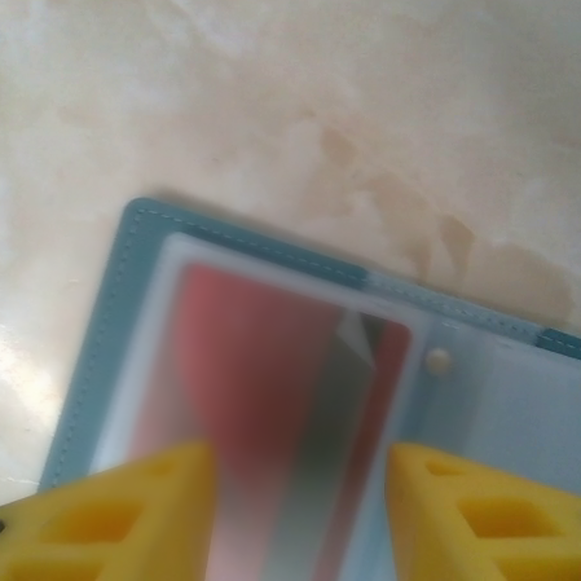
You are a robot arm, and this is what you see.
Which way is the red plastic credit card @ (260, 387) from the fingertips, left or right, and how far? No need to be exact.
0.01 metres left
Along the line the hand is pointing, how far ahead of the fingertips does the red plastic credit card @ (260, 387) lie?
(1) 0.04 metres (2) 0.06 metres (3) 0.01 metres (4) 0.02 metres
(4) 0.02 metres
